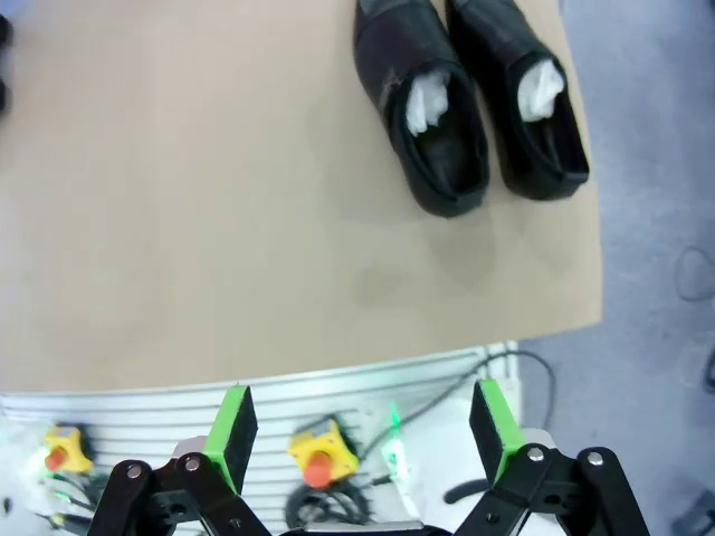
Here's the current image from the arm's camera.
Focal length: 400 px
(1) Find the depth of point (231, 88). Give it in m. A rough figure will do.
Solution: 0.38 m
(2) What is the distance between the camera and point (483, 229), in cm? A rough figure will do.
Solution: 40 cm
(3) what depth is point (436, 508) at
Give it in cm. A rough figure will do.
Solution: 39 cm
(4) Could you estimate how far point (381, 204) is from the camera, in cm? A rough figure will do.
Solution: 40 cm
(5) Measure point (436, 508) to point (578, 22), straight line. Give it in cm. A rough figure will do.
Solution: 157 cm
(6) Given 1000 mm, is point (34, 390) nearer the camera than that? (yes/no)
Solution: Yes
